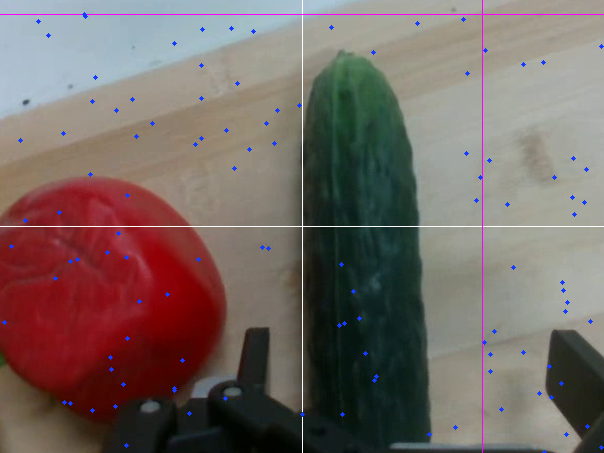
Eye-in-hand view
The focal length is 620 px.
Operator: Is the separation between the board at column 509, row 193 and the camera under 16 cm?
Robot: No.
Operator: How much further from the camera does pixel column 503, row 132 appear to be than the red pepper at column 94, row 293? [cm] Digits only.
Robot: 5.5
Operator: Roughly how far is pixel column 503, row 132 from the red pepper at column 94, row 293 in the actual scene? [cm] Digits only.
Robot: 15.6
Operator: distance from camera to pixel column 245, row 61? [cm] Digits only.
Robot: 25.3
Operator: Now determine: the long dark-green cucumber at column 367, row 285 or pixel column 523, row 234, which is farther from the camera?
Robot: pixel column 523, row 234
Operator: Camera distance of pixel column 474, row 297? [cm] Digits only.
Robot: 22.9
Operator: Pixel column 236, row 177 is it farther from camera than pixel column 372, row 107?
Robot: Yes.
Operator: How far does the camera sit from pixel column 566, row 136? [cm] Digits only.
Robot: 23.4
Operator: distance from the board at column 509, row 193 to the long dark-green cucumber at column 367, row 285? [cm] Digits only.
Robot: 7.6
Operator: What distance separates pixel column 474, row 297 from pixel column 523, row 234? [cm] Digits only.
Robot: 3.0
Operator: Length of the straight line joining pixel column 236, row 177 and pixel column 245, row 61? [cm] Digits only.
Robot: 4.8
